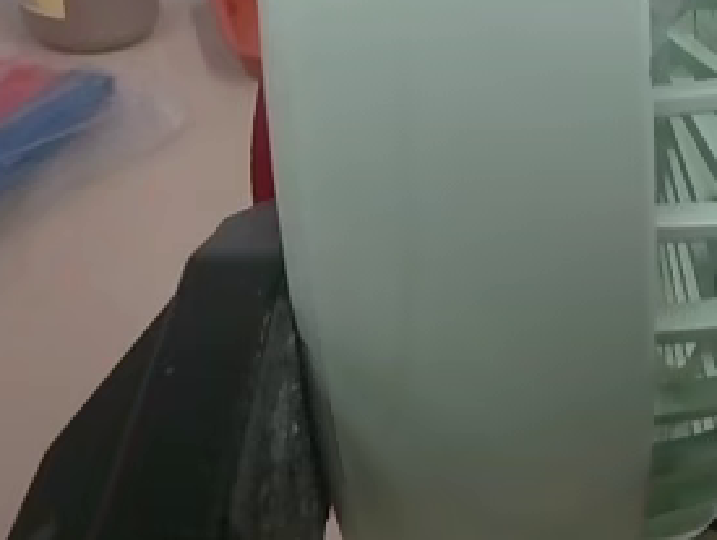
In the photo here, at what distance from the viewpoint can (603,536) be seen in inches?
3.12

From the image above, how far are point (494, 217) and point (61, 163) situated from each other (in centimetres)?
39.5

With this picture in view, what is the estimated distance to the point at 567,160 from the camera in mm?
63

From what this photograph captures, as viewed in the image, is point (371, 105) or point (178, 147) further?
point (178, 147)

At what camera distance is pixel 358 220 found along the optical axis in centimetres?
6.6

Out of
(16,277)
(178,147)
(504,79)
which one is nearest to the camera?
(504,79)

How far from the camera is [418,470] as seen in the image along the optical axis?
75mm

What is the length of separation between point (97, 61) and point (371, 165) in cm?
47.4

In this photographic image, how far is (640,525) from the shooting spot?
7.9 centimetres

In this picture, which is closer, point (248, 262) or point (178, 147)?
point (248, 262)

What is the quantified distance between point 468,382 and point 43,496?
0.027m

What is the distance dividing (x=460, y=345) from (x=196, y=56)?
1.582ft

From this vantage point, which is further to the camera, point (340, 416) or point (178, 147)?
point (178, 147)

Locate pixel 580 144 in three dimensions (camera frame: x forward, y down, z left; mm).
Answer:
(63, -8, -14)

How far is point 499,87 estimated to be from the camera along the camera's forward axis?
0.206 feet

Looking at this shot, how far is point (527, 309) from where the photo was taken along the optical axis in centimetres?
6.6

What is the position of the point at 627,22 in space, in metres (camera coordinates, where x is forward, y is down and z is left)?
(0.062, -0.015, -0.017)

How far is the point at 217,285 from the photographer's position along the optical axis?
3.02 inches

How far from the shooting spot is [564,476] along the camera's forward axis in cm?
7.4

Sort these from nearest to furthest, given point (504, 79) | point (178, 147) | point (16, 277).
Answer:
point (504, 79), point (16, 277), point (178, 147)

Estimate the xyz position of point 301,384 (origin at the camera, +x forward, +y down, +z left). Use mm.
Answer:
(76, 8, 4)

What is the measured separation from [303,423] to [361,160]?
0.022 meters
